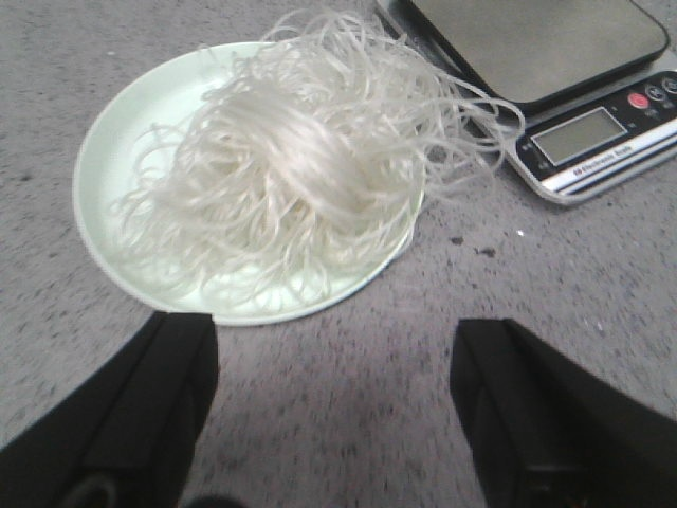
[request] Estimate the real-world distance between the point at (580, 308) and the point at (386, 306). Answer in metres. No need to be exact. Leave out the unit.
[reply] 0.10
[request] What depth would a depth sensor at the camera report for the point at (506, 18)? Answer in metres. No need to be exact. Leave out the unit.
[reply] 0.32
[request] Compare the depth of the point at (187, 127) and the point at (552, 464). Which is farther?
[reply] point at (187, 127)
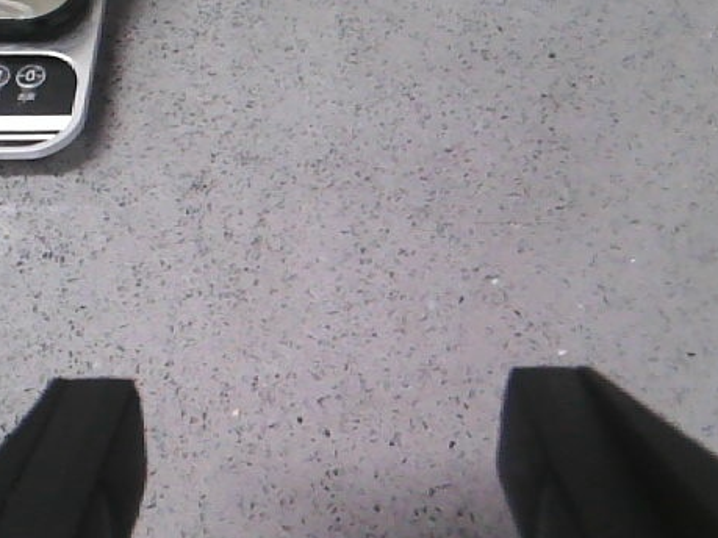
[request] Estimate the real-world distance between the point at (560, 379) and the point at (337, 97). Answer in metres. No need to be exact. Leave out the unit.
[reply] 0.25
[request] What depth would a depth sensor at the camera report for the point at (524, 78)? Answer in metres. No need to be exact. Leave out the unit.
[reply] 0.35
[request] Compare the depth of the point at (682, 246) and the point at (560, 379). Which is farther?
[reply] point at (682, 246)
